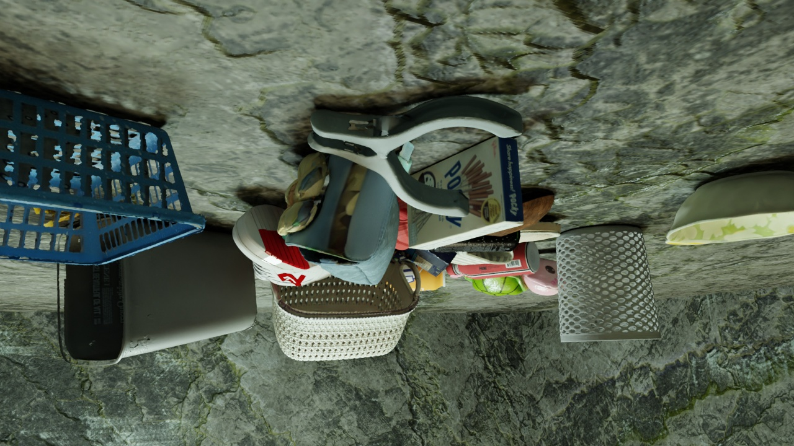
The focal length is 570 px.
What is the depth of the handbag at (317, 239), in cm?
57.7
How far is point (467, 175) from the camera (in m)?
0.554
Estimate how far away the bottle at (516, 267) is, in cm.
107.0
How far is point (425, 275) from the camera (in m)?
1.054
